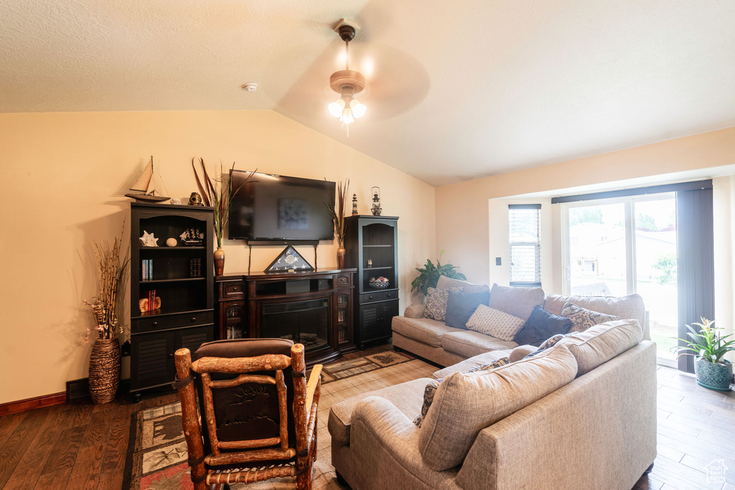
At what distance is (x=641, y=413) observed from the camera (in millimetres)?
1772

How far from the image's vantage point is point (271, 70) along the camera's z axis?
117 inches

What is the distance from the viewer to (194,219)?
10.8 ft

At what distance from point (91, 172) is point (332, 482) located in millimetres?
3393

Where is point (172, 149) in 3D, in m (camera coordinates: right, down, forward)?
(-2.08, -1.02, 3.45)

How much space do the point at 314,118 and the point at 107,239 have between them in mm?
2564

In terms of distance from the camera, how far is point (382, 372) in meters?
3.48

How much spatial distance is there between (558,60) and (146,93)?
350 centimetres

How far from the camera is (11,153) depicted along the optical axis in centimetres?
279

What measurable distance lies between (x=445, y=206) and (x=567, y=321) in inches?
117

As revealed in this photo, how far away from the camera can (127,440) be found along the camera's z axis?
2.34 meters

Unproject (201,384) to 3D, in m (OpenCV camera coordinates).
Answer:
(-0.71, 0.60, 1.39)

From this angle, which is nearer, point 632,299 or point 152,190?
point 632,299

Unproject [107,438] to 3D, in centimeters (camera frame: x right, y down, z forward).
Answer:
(-190, 141, 236)

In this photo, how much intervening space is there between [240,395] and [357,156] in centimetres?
389

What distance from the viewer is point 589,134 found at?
3.22 meters

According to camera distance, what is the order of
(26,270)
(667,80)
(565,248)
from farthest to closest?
(565,248) → (26,270) → (667,80)

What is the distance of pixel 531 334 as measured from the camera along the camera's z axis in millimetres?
2883

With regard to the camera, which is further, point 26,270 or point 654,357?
point 26,270

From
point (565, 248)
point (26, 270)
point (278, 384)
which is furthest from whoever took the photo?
point (565, 248)

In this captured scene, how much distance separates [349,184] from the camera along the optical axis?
466 centimetres

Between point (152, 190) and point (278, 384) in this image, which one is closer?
point (278, 384)

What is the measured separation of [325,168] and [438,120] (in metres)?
1.69
